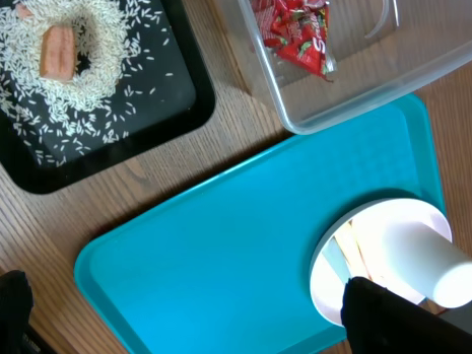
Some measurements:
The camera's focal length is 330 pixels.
The distance from the gripper fingertips to the teal tray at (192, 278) is what? Approximately 30.2 centimetres.
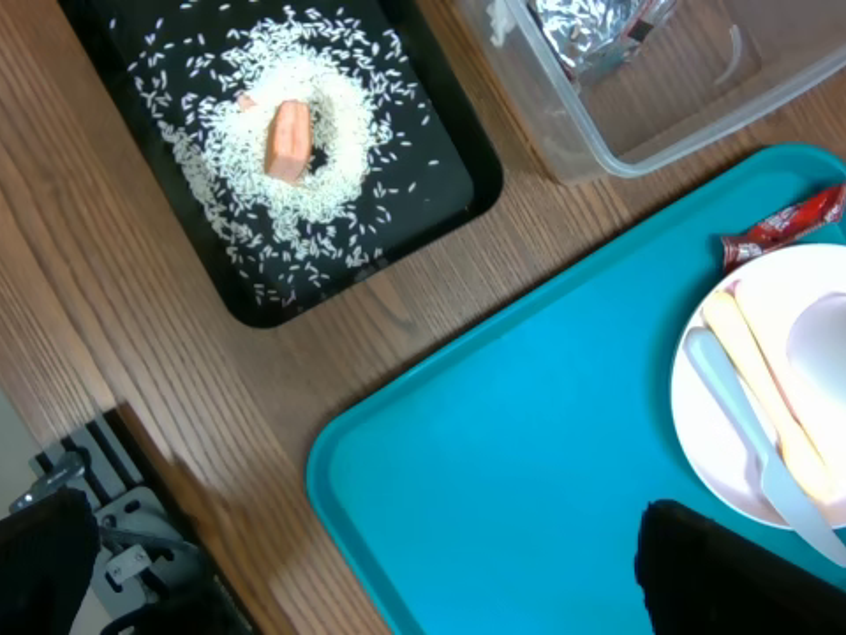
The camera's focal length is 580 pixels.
The distance from the gripper fingertips to the teal tray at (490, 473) is what? Approximately 31.2 centimetres.
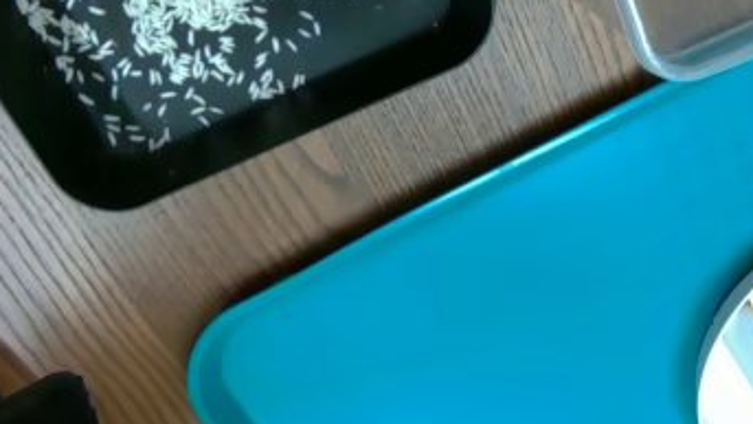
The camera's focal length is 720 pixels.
The distance from the gripper fingertips to the teal tray at (444, 389) is what? Approximately 30.3 centimetres.
